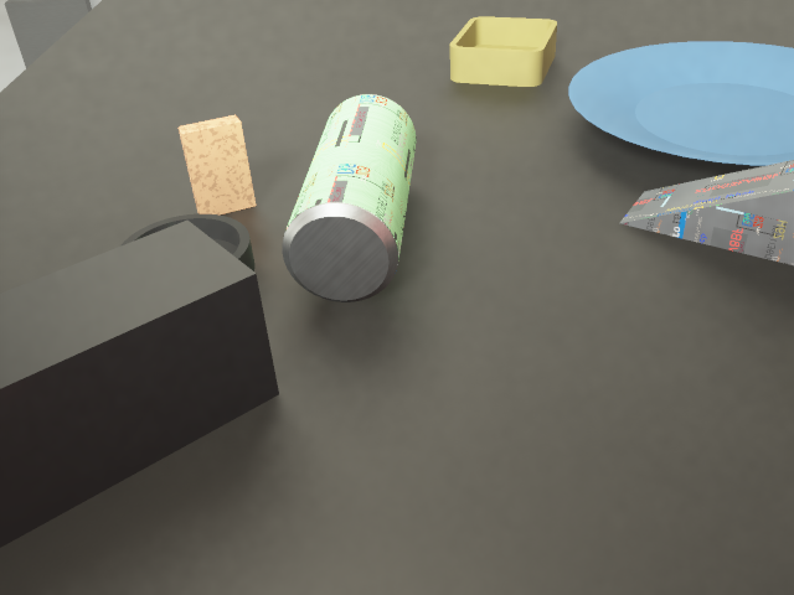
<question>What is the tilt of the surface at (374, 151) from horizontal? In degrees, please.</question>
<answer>roughly 25°</answer>
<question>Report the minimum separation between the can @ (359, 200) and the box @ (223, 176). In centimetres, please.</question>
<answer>roughly 3.8 centimeters</answer>
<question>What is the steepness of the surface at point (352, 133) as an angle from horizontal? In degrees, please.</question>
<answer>roughly 3°</answer>
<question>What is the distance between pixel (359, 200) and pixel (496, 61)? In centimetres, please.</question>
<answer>roughly 28.0 centimeters</answer>
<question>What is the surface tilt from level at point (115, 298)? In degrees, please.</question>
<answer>roughly 0°</answer>
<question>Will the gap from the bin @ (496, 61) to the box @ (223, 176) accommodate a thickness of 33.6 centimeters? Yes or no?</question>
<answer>no</answer>
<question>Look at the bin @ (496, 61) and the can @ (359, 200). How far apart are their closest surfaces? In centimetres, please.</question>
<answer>roughly 15.5 centimeters</answer>
